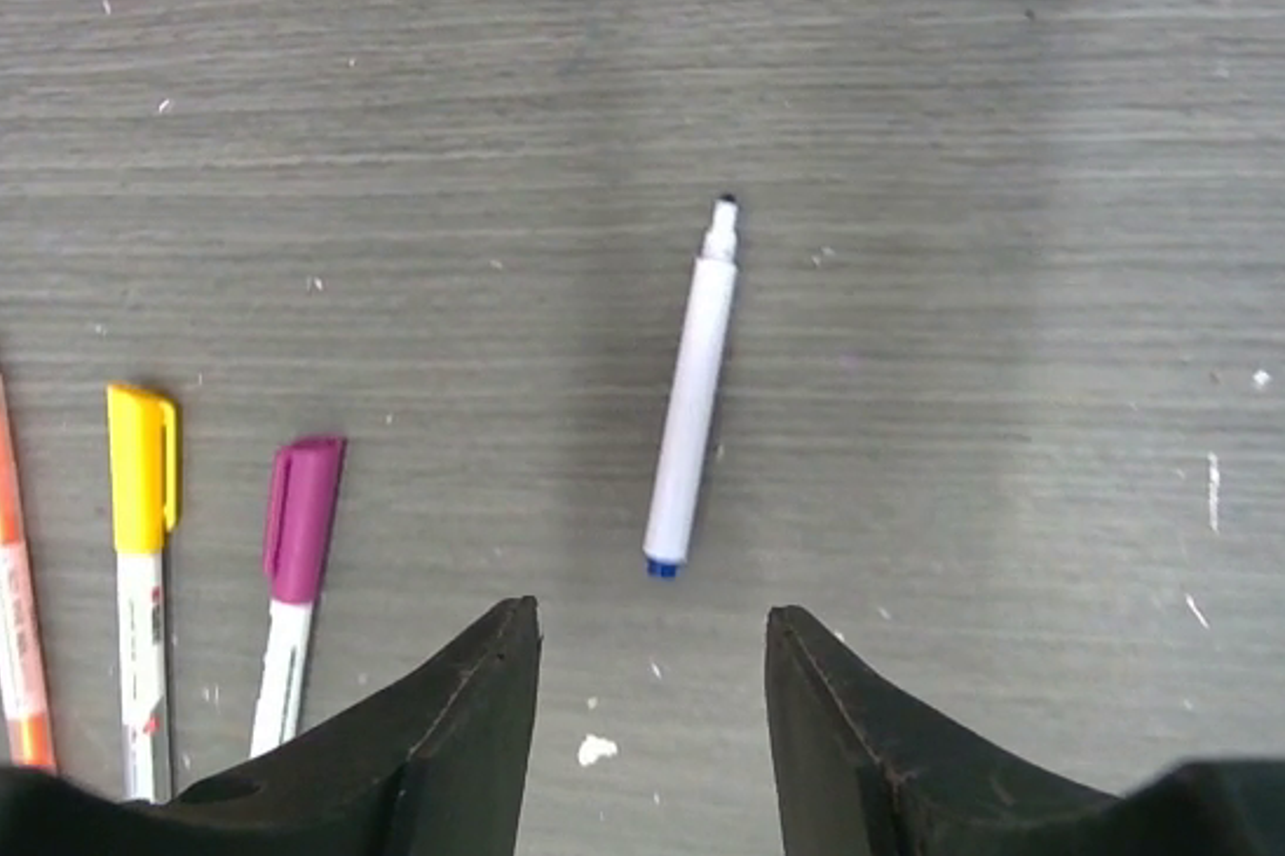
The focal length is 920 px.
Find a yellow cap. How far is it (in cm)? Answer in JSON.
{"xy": [141, 418], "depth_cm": 22.1}
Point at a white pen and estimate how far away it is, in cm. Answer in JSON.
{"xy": [709, 303], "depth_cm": 19.7}
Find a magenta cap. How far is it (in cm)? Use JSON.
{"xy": [308, 467], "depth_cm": 21.7}
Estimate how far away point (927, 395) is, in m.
0.20
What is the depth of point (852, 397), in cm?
20.3
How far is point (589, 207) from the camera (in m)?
0.20
